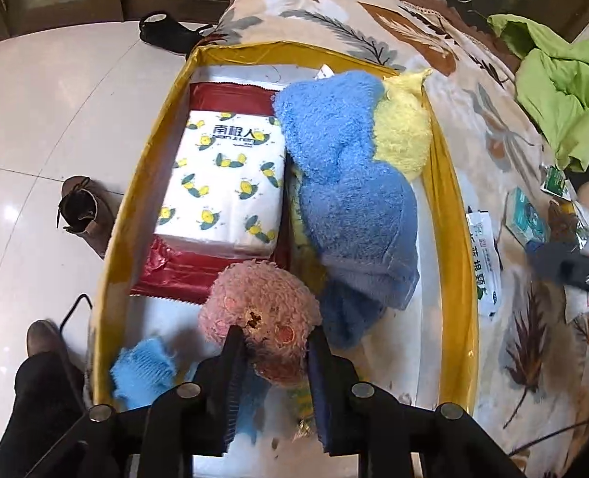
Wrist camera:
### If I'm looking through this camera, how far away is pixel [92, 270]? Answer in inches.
roughly 19.6 inches

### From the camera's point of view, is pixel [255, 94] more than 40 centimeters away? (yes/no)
no

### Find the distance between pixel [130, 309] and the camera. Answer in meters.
roughly 0.129 meters

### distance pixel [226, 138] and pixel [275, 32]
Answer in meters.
roughly 0.205 meters

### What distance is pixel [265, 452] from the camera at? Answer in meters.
roughly 0.130 meters

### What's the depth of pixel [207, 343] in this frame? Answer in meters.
roughly 0.146 meters

